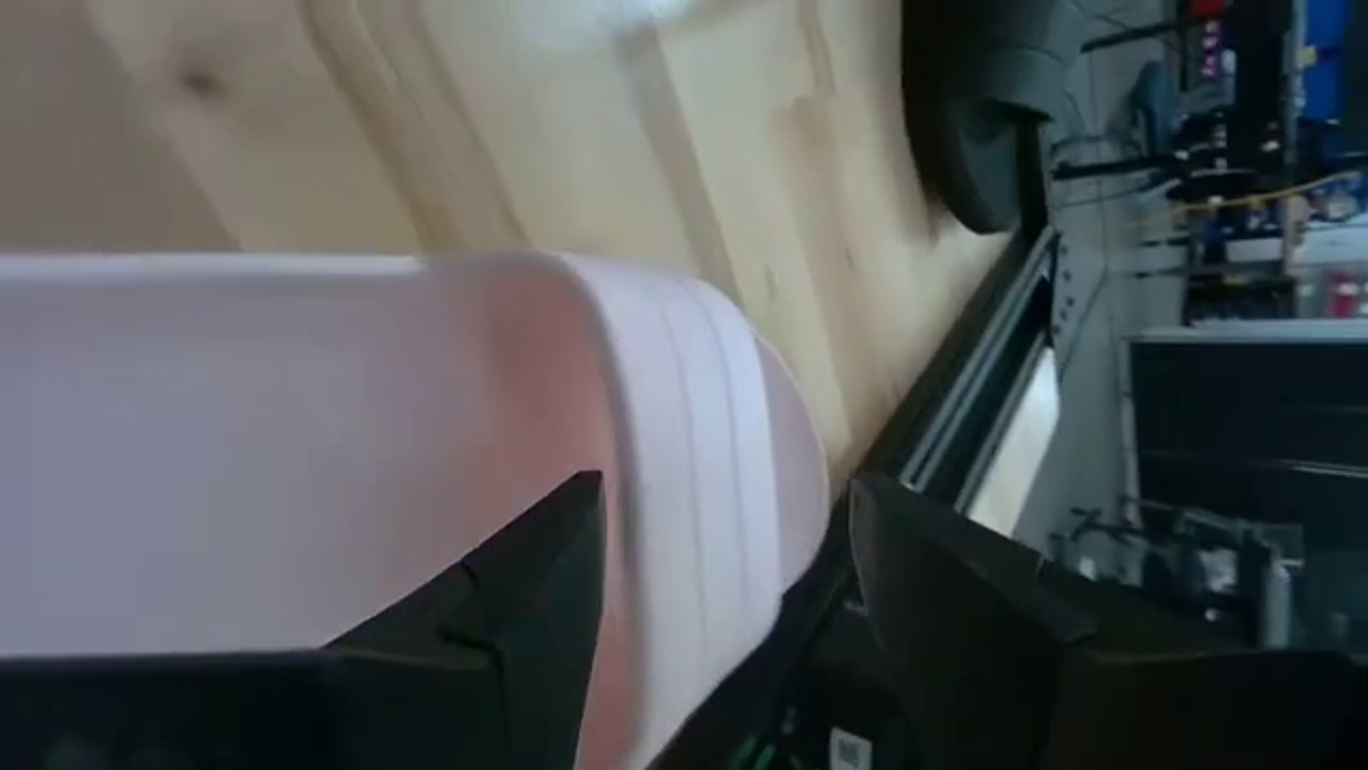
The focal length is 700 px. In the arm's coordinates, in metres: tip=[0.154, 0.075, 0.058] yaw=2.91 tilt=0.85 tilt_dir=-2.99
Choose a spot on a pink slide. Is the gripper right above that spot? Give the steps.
Pink slide: pixel (387, 471)
Going straight down, the gripper lands at: (487, 443)
Offset right in the image: about -0.026 m
Offset up in the image: about -0.002 m
Image right, in the arm's axes = (cos(yaw), sin(yaw)) = (cos(2.91), sin(2.91)) = (-0.973, 0.230)
Image up, in the arm's axes = (-sin(yaw), cos(yaw)) = (-0.230, -0.973)
Move = offset right * image right + offset up * image up = -0.026 * (-0.973, 0.230) + (-0.002) * (-0.230, -0.973) = (0.026, -0.004) m
New position = tip + move = (0.154, 0.075) + (0.026, -0.004) = (0.180, 0.071) m
Distance to move = sqrt(0.026^2 + (-0.004)^2) = 0.026 m
Lined up (within 0.02 m)? 0.026 >= 0.02, so no
